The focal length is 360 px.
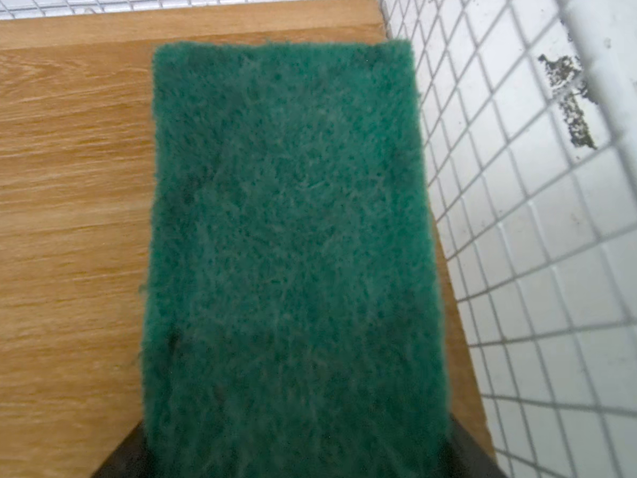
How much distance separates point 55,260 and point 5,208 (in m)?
0.03

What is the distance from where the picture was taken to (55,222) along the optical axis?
11.5cm

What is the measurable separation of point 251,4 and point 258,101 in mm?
90

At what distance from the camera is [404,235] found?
8.6 centimetres

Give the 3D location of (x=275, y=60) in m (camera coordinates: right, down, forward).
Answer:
(-0.011, -0.044, 0.091)

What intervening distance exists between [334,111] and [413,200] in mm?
28

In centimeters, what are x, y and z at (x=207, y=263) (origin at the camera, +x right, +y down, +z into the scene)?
(-2.6, 0.5, 8.2)

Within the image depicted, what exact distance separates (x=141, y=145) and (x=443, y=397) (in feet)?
0.39

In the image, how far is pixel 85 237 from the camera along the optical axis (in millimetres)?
114

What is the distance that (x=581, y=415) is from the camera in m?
0.08

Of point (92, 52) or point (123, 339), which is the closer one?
point (123, 339)

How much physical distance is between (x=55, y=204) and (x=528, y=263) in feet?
0.46

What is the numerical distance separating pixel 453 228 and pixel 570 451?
2.37 inches

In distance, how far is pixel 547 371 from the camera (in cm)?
8.4

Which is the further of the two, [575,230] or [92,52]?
[92,52]

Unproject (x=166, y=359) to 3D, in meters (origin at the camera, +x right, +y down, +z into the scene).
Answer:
(-0.033, 0.024, 0.079)

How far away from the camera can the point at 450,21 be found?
0.350 feet

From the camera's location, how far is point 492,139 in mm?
93

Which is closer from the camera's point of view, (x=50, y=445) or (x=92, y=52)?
(x=50, y=445)

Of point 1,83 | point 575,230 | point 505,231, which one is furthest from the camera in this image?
point 1,83

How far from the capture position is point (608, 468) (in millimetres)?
71

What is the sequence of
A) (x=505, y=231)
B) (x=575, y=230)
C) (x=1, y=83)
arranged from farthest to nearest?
(x=1, y=83), (x=505, y=231), (x=575, y=230)

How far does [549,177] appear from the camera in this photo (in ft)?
0.25
